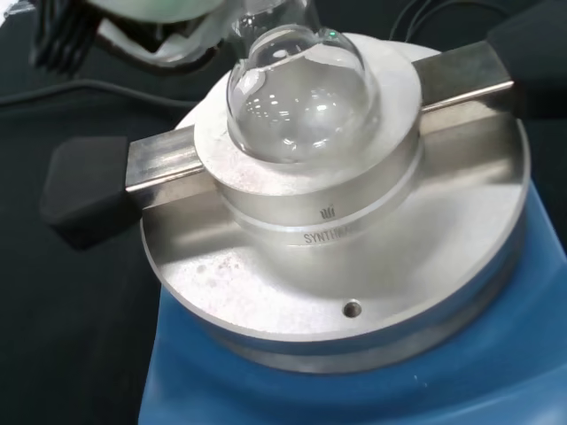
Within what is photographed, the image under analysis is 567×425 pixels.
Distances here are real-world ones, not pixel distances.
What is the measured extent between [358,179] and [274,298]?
0.046m

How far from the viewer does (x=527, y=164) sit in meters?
0.178

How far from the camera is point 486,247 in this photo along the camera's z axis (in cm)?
16.4

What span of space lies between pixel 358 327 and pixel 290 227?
1.51 inches

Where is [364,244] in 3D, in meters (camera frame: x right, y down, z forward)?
(0.025, 0.010, 0.175)

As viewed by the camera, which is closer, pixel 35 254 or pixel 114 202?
pixel 114 202

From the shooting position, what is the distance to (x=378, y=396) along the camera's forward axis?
175 millimetres

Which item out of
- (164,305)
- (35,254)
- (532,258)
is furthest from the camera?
(35,254)

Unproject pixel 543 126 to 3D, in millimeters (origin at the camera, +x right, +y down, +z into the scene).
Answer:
(145, -49, 307)

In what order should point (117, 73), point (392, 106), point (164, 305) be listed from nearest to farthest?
point (392, 106)
point (164, 305)
point (117, 73)

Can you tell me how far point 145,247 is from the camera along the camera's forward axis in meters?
0.198

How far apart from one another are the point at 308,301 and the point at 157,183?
0.219 ft

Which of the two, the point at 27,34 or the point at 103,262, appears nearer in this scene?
the point at 103,262

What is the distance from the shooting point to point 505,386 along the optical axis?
168mm

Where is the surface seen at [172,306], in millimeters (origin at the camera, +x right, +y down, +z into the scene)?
(-46, 38, 220)

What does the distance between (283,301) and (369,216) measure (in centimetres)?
3.9

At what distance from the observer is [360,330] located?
15.8 centimetres

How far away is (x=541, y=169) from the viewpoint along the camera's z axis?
0.950 ft

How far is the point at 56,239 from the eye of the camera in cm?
34.2

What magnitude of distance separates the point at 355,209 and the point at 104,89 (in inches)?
12.50

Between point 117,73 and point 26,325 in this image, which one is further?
point 117,73

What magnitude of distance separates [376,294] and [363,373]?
0.033 meters

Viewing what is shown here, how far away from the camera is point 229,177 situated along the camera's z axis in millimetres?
171
